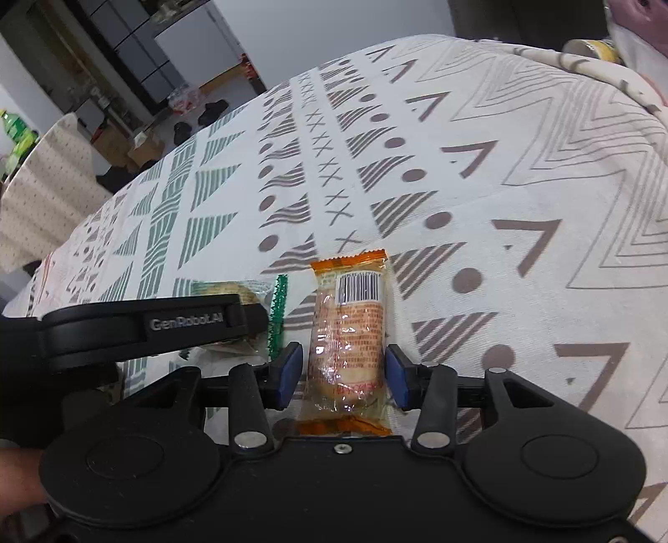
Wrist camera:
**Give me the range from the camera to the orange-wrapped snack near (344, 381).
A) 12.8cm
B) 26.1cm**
A) 12.8cm

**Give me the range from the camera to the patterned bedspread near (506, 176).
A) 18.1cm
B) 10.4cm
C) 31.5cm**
A) 18.1cm

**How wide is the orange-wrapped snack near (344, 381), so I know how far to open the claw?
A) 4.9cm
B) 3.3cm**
B) 3.3cm

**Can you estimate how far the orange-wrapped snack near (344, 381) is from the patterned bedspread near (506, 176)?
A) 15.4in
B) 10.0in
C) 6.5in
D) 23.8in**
C) 6.5in

